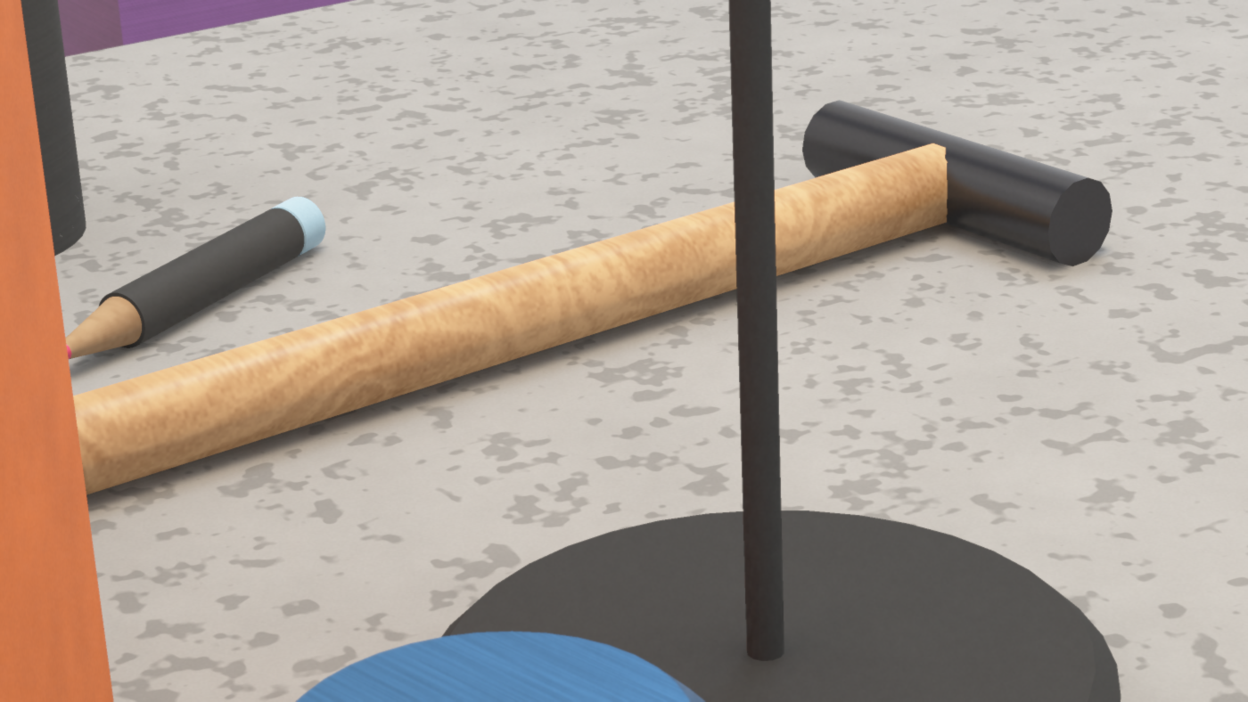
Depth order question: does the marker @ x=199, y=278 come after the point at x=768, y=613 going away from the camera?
Yes

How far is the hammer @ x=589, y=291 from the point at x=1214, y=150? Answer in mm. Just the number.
258

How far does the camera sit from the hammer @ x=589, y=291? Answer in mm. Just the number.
723

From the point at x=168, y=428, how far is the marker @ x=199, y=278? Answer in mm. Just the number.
117

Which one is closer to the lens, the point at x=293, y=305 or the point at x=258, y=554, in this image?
point at x=258, y=554

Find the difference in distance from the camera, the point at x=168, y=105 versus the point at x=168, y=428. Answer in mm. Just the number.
318

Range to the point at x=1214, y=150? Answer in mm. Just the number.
871

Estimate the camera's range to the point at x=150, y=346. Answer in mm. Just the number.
747

